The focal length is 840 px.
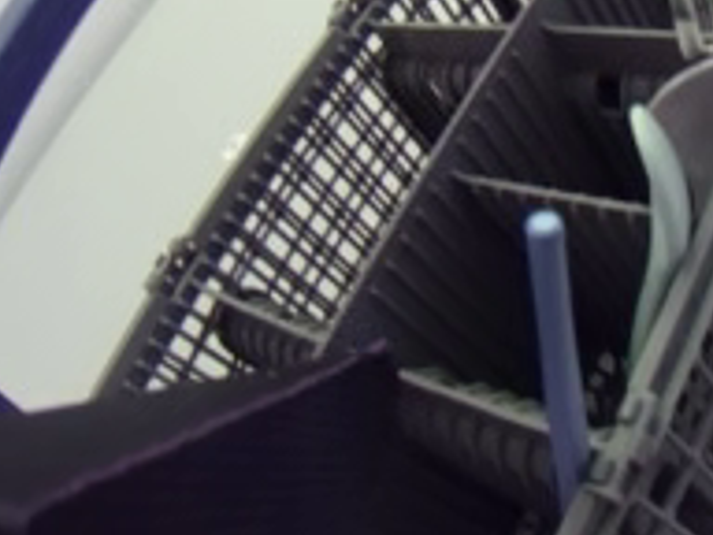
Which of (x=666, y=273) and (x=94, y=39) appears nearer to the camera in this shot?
(x=666, y=273)

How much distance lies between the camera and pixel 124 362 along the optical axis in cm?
23.6

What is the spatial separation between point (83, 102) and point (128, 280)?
0.842ft

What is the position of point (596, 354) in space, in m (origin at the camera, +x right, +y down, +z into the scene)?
(0.076, 0.029, 0.262)

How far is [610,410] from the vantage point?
0.846 feet

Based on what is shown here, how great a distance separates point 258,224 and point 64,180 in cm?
40.9

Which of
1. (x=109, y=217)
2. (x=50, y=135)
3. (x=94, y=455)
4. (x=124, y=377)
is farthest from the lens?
(x=50, y=135)

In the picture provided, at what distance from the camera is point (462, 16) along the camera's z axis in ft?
0.96

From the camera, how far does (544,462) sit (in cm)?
16.5

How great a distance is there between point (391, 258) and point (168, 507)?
13.8cm

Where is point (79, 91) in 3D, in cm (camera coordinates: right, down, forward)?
(-24.8, -14.3, 70.2)

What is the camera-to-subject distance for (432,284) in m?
0.21

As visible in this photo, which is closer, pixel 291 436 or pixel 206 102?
pixel 291 436

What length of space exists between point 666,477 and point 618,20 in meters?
0.14

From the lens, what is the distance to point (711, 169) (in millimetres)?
154

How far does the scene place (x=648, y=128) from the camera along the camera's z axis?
0.14m

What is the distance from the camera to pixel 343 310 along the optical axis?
0.19 meters

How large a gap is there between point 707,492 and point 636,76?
10.8cm

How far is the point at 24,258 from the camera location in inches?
23.25

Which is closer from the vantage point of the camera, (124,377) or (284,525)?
(284,525)

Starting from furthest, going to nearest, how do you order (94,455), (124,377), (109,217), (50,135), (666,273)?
1. (50,135)
2. (109,217)
3. (124,377)
4. (666,273)
5. (94,455)

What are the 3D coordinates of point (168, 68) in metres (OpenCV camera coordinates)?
(-0.145, -0.142, 0.611)

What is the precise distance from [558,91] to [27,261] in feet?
1.54
